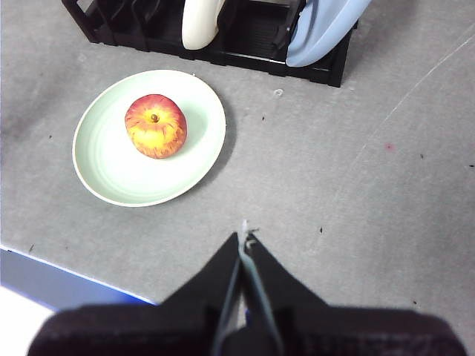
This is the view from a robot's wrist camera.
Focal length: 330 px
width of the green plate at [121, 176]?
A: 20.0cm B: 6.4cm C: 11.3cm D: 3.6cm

A

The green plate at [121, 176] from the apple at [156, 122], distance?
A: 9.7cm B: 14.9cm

A

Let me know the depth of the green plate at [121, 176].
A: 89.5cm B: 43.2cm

B

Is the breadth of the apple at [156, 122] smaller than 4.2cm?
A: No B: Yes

A

